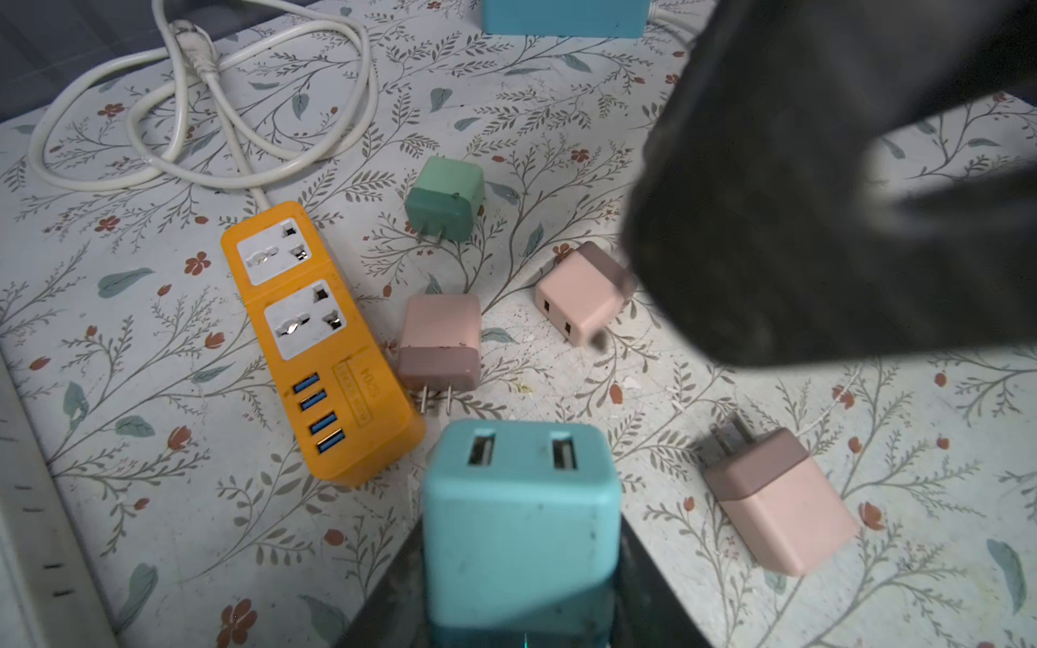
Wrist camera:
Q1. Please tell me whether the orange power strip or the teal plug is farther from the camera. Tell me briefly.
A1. The orange power strip, I'd say.

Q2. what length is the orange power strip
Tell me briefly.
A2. 16.1 centimetres, roughly.

